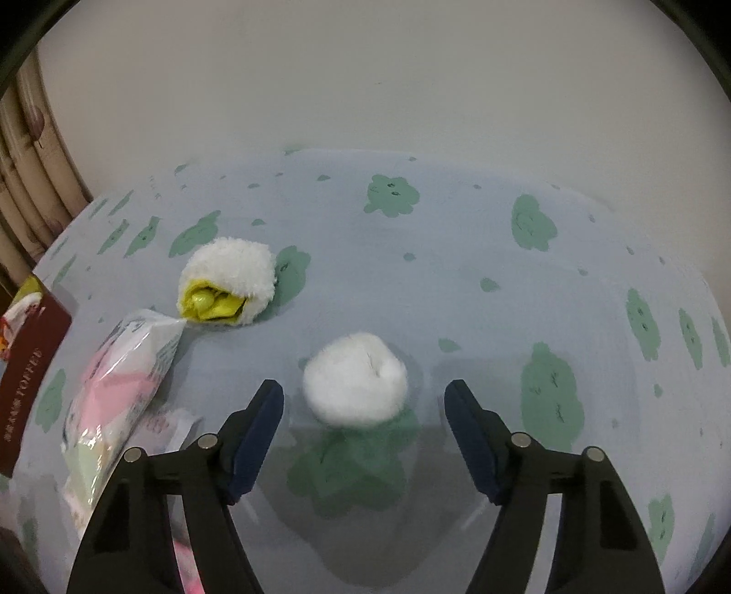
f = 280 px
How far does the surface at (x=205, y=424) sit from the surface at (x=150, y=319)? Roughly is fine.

Approx. 7 centimeters

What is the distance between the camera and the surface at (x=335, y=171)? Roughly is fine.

Approx. 25 centimeters

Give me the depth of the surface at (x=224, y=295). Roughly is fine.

Approx. 14 centimeters

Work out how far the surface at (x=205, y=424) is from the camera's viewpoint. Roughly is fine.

Approx. 12 centimeters

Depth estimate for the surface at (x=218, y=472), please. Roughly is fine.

Approx. 6 centimeters

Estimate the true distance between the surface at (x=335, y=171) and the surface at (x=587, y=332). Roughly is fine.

Approx. 25 centimeters

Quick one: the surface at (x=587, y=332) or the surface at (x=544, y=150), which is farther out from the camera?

The surface at (x=544, y=150)

